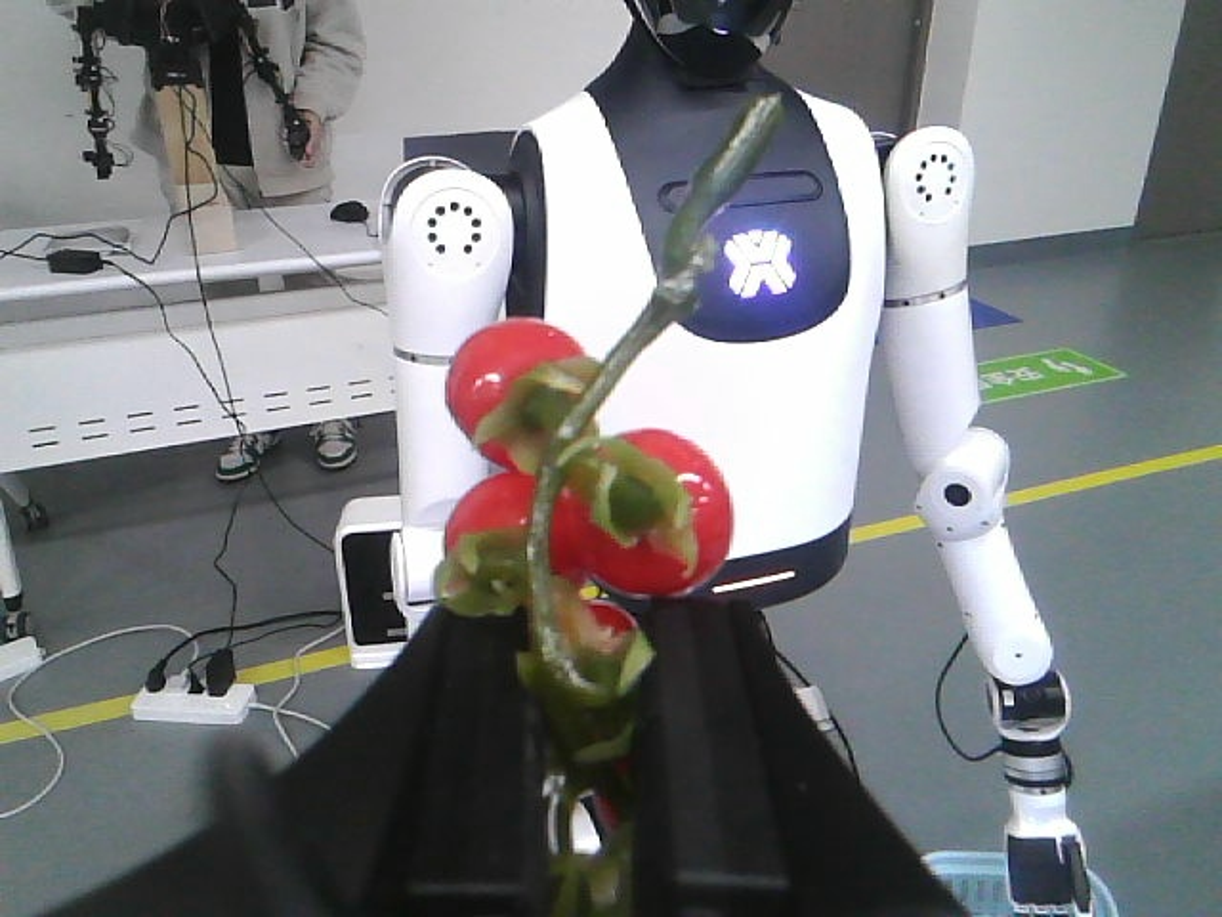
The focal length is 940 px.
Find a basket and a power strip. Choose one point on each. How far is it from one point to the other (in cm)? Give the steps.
Basket: pixel (974, 877), depth ≈ 118.3 cm
Power strip: pixel (172, 705), depth ≈ 185.5 cm
Gap in the image plane ≈ 129.3 cm
Depth gap = 185.5 - 118.3 = 67.2 cm
Straight-line distance = √(gap in the image plane² + depth gap²) = √(129.3² + 67.2²) = 145.7 cm
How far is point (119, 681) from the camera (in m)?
1.963
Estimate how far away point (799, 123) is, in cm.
76.5
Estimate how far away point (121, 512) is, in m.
2.575
